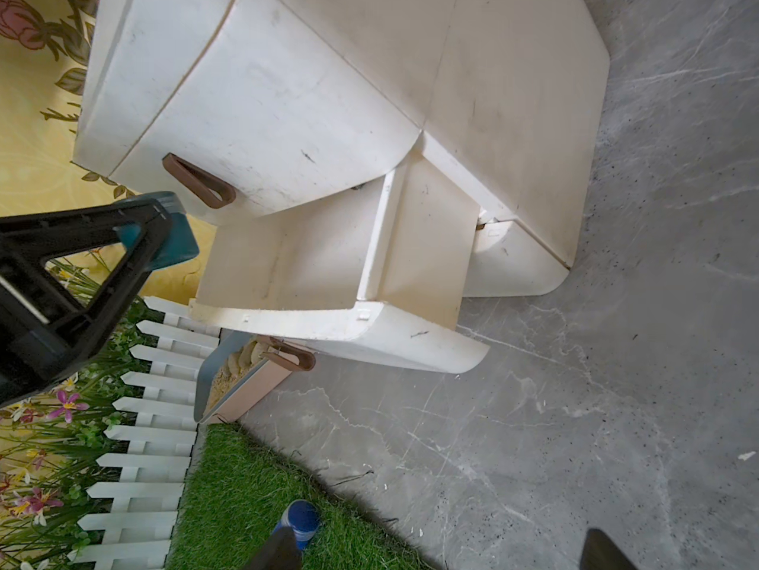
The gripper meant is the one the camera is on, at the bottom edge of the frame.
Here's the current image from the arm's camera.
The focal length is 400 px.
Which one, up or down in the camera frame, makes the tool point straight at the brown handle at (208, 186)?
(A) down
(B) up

(B) up

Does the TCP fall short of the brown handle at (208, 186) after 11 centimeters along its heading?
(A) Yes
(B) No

(A) Yes

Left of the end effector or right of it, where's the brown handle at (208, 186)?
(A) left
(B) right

(A) left

